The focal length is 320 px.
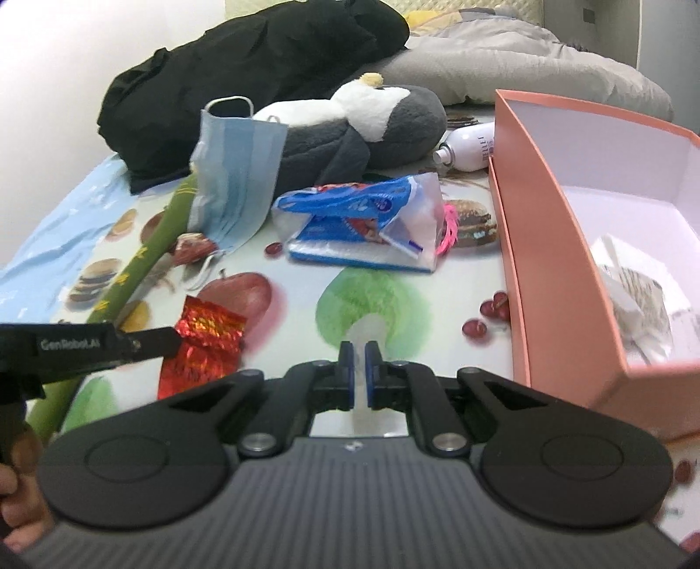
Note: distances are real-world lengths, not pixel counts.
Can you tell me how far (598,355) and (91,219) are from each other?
0.731m

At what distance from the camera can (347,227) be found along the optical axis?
0.972 feet

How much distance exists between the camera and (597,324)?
9.0cm

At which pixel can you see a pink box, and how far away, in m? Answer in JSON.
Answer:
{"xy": [564, 244], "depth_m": 0.129}

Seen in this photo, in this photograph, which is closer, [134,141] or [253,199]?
[253,199]

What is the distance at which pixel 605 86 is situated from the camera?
480mm

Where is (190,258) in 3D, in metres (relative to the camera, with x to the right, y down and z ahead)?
(-0.172, -0.012, 0.308)

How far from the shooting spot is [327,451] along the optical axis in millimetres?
54

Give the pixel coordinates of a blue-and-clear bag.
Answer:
[367, 218]

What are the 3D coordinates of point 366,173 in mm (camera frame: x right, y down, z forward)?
(14, -126, 411)

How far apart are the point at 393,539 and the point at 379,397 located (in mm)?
59

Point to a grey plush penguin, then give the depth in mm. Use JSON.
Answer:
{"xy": [350, 127], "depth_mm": 355}

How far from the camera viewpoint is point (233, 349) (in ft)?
0.696

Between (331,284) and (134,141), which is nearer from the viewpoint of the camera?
(331,284)

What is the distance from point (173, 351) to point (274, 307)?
10.9 centimetres

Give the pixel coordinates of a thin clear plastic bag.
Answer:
[365,332]

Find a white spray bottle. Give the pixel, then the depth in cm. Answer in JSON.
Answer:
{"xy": [468, 146], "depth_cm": 36.5}

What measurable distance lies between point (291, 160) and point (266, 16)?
1.500ft

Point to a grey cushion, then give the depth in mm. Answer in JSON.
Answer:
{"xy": [516, 74], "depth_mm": 478}

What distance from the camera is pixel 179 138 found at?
47.1cm

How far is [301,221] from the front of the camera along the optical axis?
31.0cm

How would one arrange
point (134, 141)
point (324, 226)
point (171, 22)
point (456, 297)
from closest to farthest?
1. point (456, 297)
2. point (324, 226)
3. point (134, 141)
4. point (171, 22)

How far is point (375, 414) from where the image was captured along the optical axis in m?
0.191
